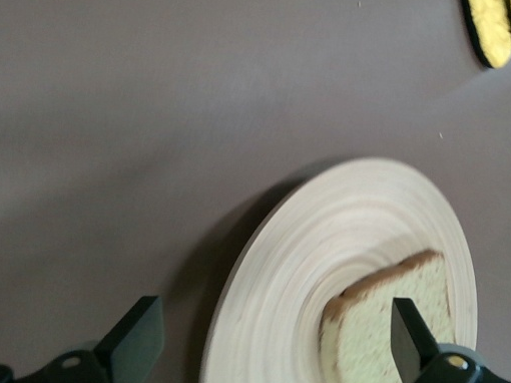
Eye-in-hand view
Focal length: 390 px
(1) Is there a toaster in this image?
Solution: No
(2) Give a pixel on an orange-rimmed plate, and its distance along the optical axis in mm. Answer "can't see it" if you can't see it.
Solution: can't see it
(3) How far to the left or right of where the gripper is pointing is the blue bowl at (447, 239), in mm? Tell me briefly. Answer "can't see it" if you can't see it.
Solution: can't see it
